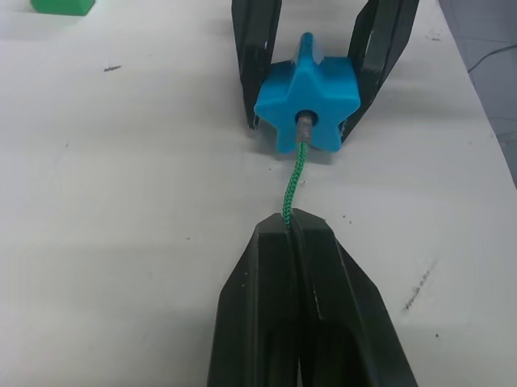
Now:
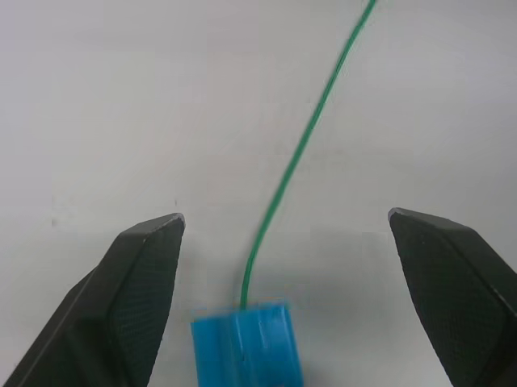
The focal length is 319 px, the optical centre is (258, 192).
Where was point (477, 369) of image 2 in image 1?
on the gripper
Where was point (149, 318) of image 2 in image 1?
on the gripper
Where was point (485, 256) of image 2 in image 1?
on the gripper
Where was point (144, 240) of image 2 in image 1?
on the gripper
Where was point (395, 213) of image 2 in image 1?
on the gripper
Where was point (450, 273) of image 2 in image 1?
on the gripper
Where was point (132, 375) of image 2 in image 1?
on the gripper
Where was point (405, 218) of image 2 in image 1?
on the gripper
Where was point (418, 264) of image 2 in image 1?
on the gripper
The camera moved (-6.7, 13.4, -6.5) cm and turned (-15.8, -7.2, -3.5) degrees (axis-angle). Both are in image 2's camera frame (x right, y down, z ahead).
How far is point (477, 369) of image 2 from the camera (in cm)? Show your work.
Same point in image 1: it moves with the camera, so can't triangulate
Estimated depth ≈ 6.2 cm
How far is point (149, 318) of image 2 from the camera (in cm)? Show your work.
Same point in image 1: it moves with the camera, so can't triangulate
Estimated depth ≈ 7.1 cm
